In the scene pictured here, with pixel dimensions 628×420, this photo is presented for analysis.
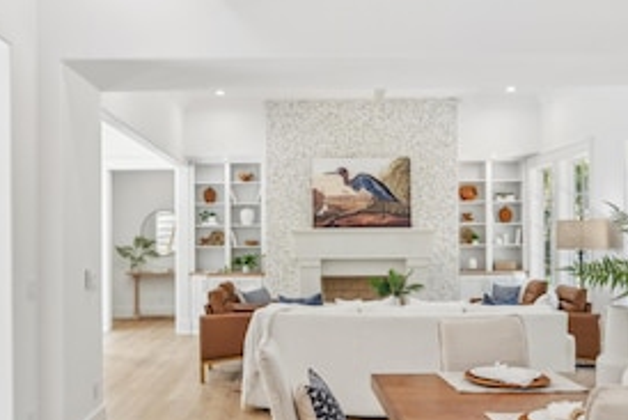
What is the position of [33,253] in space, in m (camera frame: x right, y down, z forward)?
(-1.52, 0.24, 3.80)

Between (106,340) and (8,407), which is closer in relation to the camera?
(8,407)

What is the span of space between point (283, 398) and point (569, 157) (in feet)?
23.7

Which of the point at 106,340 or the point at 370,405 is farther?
the point at 106,340

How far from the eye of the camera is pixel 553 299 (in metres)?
6.54

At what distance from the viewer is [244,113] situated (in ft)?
32.2

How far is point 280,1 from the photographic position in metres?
3.98

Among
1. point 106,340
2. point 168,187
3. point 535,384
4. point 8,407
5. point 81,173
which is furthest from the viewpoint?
point 168,187

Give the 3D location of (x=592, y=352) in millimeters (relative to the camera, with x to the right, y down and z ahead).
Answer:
(2421, 1250, 6367)

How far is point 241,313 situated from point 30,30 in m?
3.19

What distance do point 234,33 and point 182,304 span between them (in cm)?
614

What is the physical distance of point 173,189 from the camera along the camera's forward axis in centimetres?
1099

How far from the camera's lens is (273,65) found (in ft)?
13.6

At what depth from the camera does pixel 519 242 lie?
397 inches

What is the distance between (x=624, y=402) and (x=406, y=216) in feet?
26.2

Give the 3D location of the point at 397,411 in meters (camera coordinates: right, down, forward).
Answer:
(0.27, 0.66, 2.33)

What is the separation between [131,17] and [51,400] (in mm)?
2144

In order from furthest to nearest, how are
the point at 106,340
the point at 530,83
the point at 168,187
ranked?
the point at 168,187
the point at 106,340
the point at 530,83

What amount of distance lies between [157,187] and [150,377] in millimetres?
5025

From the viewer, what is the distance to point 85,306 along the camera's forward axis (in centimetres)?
425

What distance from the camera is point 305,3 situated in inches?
157

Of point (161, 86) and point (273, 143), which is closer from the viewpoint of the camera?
point (161, 86)

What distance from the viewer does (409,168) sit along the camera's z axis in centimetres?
969
